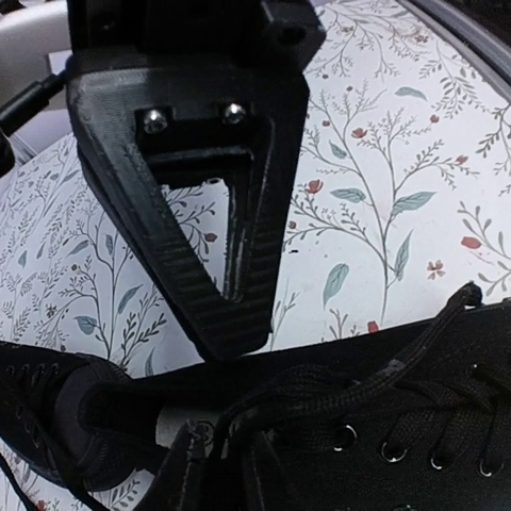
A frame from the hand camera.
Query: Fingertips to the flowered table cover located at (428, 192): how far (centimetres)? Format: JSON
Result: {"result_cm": 17.5}
